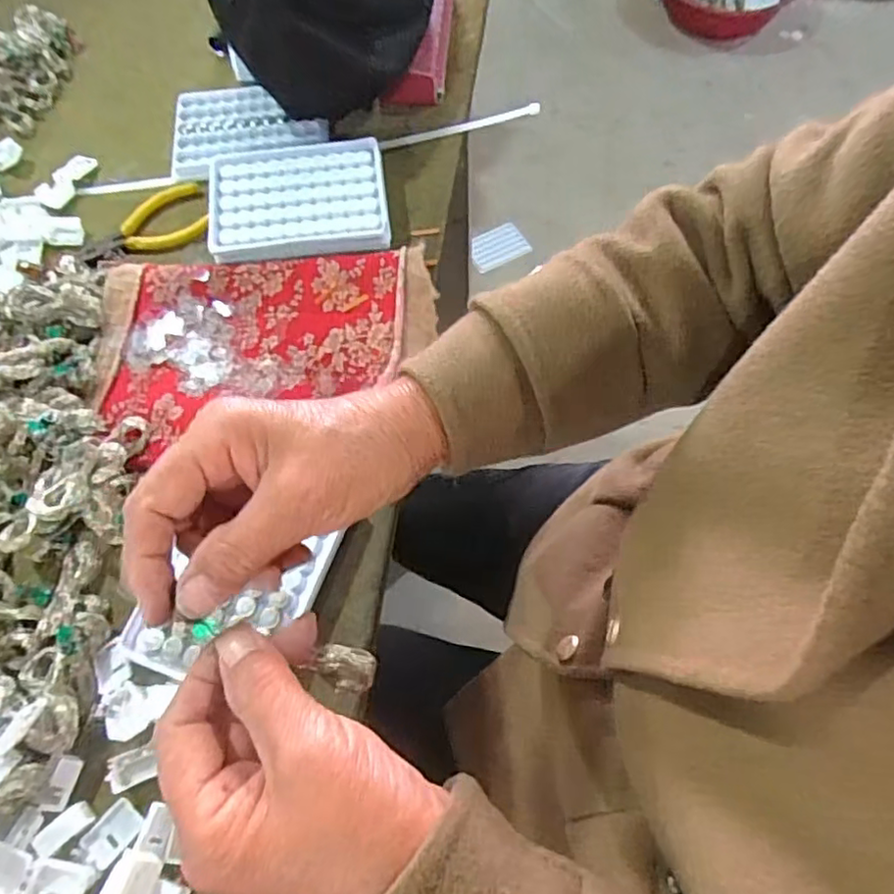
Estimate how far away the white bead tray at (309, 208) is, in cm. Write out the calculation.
Edges: (208, 208), (386, 193)
Real span ~ 13.6 cm
Span in the image = sqrt((386 - 208)**2 + (208 - 193)**2) = 179 px
Focal length ~ 630 px
Depth = focal length * real span / span in the image = 630 * 13.6 / 179 = 47.9 cm
